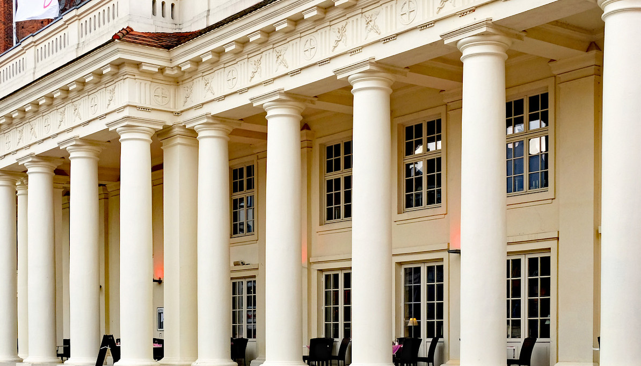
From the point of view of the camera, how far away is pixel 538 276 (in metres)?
16.9

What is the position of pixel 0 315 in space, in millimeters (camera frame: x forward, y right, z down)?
(26521, -8366, 3462)

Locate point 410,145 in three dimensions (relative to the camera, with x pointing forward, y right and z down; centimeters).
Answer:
(1997, 177, -74)

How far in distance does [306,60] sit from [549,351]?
20.4ft

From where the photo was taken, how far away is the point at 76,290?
22.0m

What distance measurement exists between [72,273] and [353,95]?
28.6 feet

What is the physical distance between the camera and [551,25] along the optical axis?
1465 cm

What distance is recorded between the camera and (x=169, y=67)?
66.7 feet

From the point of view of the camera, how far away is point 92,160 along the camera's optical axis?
22432mm

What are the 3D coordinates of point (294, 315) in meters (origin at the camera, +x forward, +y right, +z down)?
(17.82, -0.46, 2.32)

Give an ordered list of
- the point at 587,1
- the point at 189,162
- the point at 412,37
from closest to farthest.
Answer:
1. the point at 587,1
2. the point at 412,37
3. the point at 189,162

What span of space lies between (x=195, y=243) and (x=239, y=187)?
4.59 m

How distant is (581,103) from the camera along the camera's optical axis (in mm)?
16002

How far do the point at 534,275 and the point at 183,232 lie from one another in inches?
286

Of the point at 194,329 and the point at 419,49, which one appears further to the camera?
the point at 194,329

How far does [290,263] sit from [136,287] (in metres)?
4.21

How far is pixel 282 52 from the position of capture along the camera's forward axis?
57.9ft

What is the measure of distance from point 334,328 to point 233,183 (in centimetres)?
515

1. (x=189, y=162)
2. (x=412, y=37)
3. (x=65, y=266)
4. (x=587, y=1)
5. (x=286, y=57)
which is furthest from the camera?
(x=65, y=266)

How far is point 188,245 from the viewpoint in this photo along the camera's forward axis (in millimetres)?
20522

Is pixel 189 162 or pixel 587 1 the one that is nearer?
pixel 587 1

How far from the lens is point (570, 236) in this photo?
16039 millimetres

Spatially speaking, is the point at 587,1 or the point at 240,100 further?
the point at 240,100
